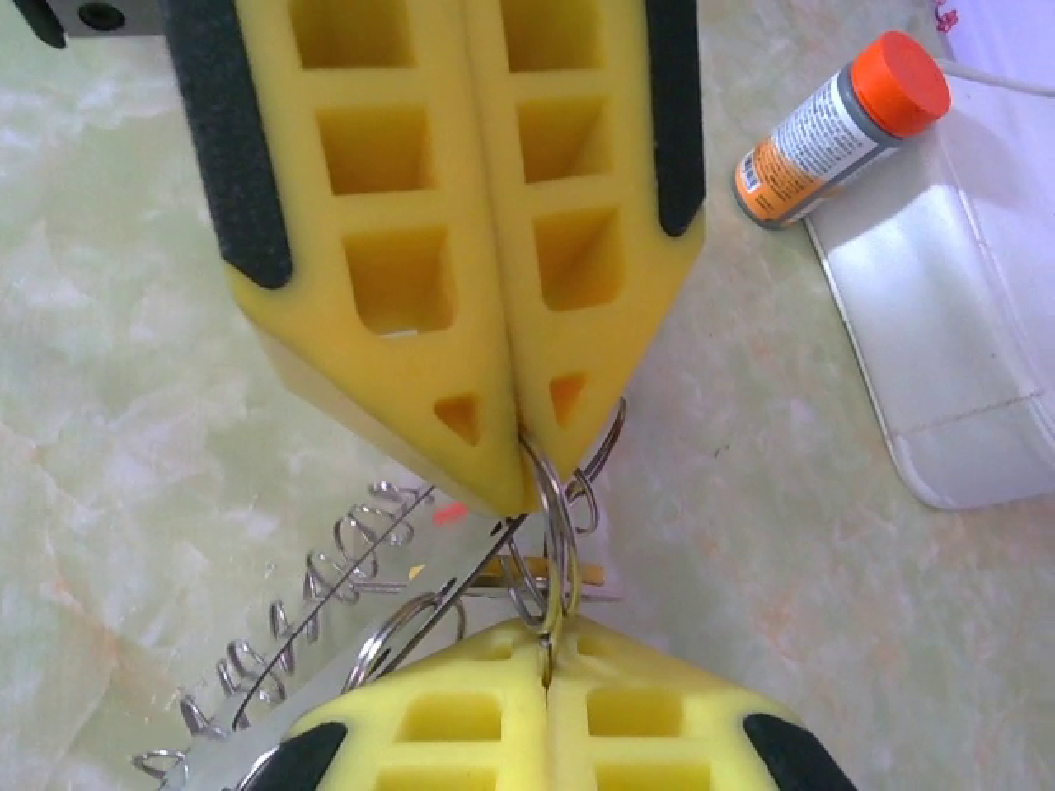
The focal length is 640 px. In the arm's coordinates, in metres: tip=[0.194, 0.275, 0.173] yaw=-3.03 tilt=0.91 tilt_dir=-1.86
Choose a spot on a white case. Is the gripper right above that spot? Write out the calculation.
White case: pixel (973, 346)
Where the gripper would land: (346, 655)
Error right in the image ≈ 0.296 m
Error up in the image ≈ 0.143 m
Image right, in the arm's axes = (cos(yaw), sin(yaw)) = (cos(-3.03), sin(-3.03)) = (-0.994, -0.111)
Image up, in the arm's axes = (-sin(yaw), cos(yaw)) = (0.111, -0.994)
Move = error right · image right + error up · image up = 0.296 · (-0.994, -0.111) + 0.143 · (0.111, -0.994) = (-0.278, -0.175) m
Target = tip + move = (0.194, 0.275) + (-0.278, -0.175) = (-0.084, 0.100) m
Distance to move = √((-0.278)² + (-0.175)²) = 0.328 m
Lined up (within 0.02 m)? 0.328 ≥ 0.02, so no
